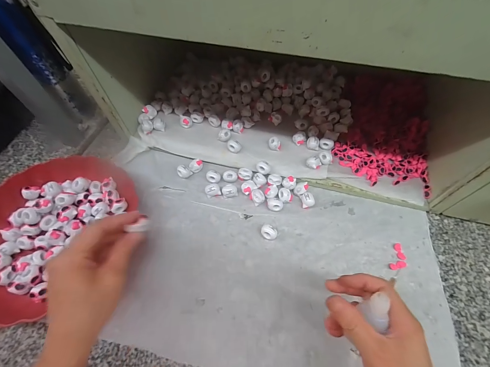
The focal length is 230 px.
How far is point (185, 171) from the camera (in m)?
0.419
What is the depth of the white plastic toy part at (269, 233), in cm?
36.5
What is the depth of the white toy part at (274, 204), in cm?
39.0
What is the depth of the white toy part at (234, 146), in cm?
43.6
